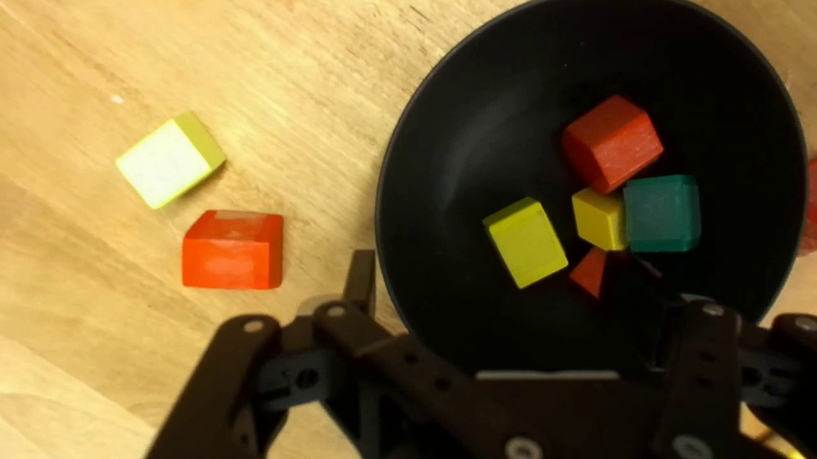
[INFO] width (the red block seen at x=611, y=144): 4 cm
[INFO] the small yellow block seen at x=520, y=228 aperture needed: 3 cm
